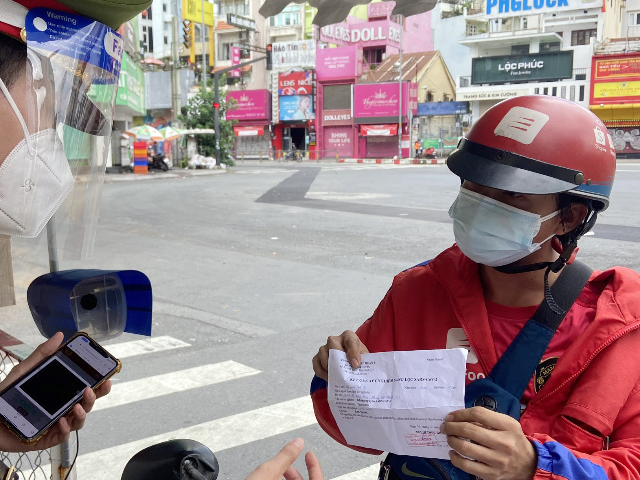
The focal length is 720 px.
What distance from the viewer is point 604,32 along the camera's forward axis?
42682 millimetres

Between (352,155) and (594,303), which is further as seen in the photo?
(352,155)

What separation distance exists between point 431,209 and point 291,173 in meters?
16.4

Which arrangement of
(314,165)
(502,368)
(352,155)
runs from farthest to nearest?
(352,155) → (314,165) → (502,368)

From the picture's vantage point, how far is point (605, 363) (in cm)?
151

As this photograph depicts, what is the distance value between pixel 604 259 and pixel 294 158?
1730 inches

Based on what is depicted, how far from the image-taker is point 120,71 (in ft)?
5.17

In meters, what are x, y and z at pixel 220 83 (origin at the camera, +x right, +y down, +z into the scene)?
(-7.77, -12.20, 55.86)

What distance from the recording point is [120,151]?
119ft

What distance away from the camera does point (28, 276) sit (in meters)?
8.28

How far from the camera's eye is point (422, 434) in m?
1.39

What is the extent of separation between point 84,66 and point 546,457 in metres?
1.12

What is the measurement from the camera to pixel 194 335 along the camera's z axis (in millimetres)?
6458

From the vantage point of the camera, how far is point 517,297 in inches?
73.1

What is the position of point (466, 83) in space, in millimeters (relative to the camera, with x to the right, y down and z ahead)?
(9591, -10353, 48748)

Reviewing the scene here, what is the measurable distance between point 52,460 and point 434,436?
1.00 m

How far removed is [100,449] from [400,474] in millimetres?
3030

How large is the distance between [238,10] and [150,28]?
28.5 ft

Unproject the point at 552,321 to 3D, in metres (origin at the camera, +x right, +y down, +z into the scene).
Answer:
(0.50, 0.18, 1.60)

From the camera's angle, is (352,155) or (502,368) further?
(352,155)

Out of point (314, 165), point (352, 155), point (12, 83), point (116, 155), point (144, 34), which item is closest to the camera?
point (12, 83)

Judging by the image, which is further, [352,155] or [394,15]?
[352,155]

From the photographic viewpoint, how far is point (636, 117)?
40952 mm
